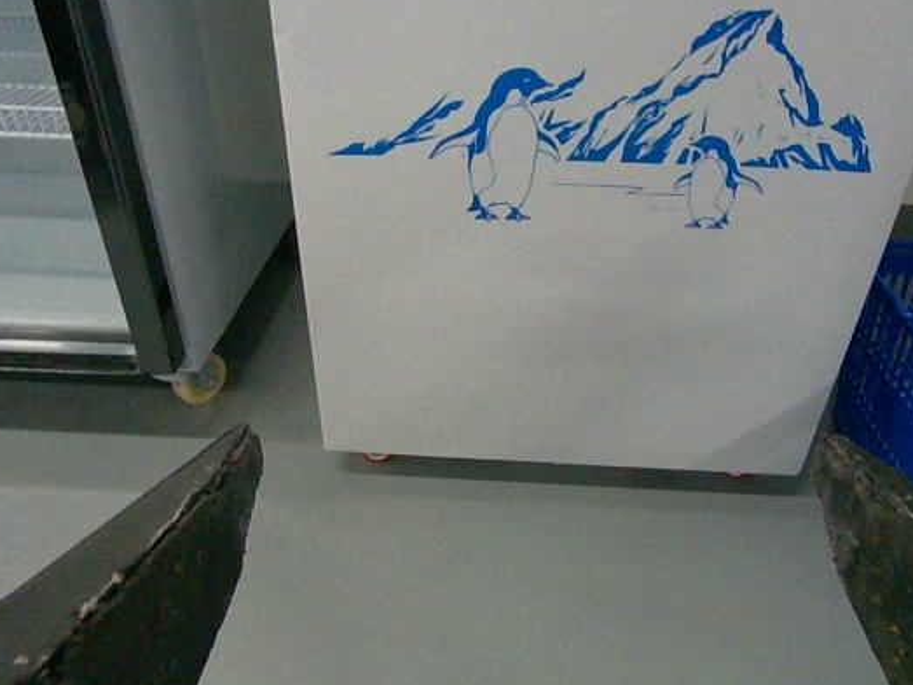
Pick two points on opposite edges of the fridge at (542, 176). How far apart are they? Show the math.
Physical size ≈ 48.8 cm
Endpoints: (294, 176), (908, 176)
Size in pixels = 908 - 294 = 614 px
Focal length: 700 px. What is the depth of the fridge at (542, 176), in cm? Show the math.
Distance = focal length · physical size / size in pixels = 700 · 48.8 / 614 = 55.6 cm
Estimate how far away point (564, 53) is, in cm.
51.3
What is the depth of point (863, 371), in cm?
77.2
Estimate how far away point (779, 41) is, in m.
0.50
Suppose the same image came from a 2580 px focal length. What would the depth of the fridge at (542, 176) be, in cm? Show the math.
Distance = focal length · physical size / size in pixels = 2580 · 48.8 / 614 = 205.1 cm
